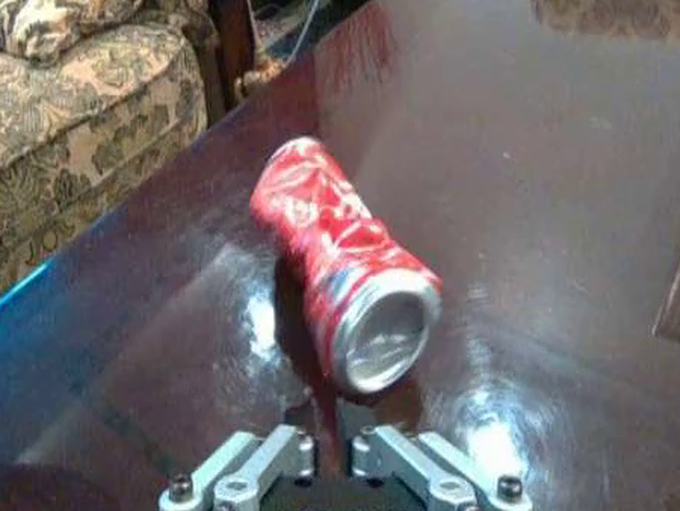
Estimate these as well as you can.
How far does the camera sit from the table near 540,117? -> approximately 0.431 metres
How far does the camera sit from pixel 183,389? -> approximately 0.267 metres
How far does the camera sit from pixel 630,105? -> approximately 0.432 metres
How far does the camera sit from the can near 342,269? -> approximately 0.234 metres
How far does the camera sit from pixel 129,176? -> approximately 0.784 metres
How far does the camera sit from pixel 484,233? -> approximately 0.336 metres
